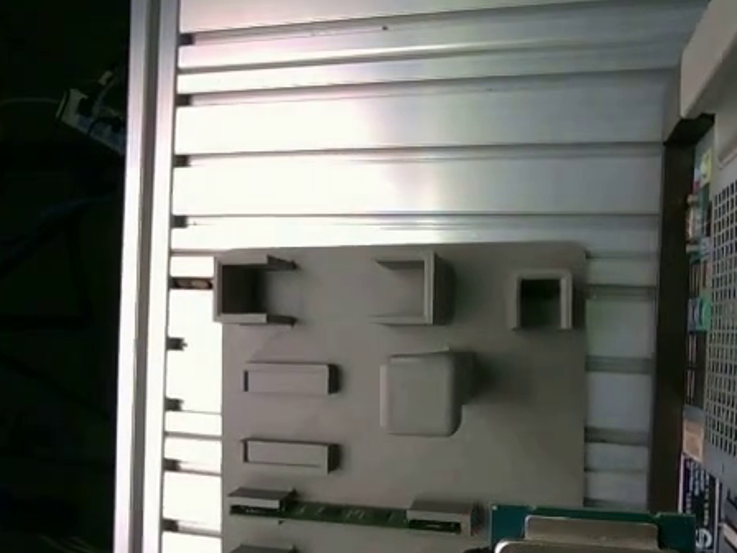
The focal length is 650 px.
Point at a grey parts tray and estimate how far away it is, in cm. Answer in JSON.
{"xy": [403, 382], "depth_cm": 23.9}
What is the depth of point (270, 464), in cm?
39.4
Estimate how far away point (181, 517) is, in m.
0.42
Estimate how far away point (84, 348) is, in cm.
131.3
